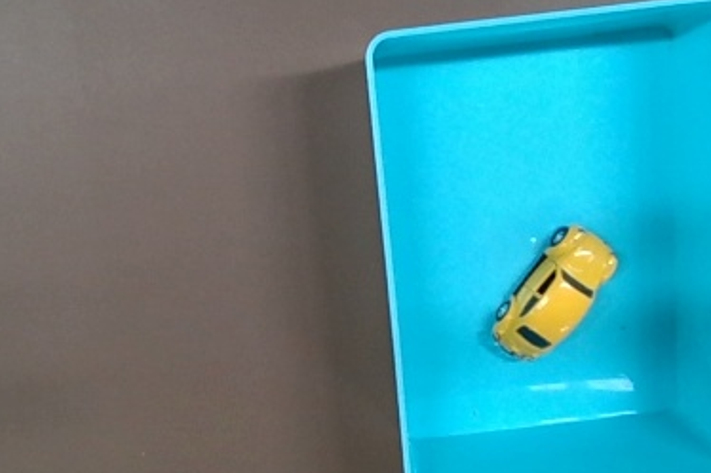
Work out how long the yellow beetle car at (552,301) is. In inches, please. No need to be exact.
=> 4 in
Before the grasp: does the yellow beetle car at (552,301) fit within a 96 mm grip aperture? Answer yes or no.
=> yes
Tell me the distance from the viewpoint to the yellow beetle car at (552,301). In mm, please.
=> 538 mm
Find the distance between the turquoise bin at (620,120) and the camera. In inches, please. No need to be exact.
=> 22 in
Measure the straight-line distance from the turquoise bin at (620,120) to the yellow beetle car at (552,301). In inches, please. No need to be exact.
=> 6 in
